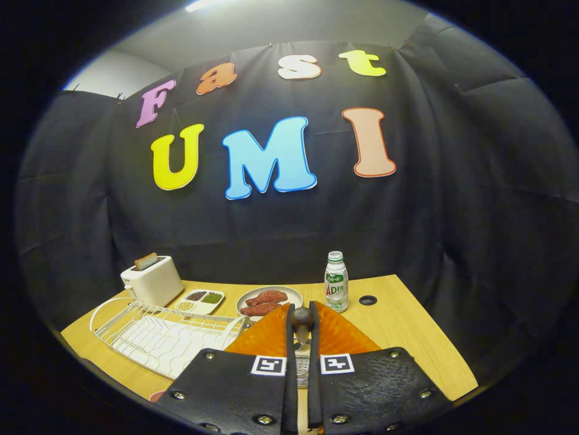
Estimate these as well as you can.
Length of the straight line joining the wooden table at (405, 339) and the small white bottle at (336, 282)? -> Close to 9.3 inches.
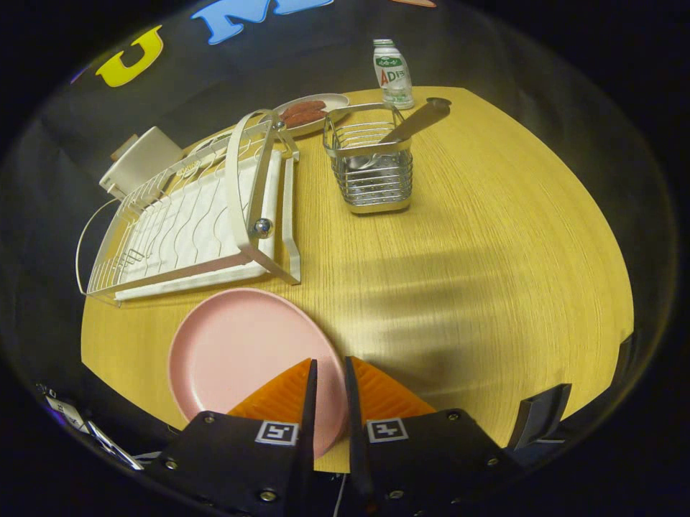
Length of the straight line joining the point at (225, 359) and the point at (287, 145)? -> Close to 13.4 inches.
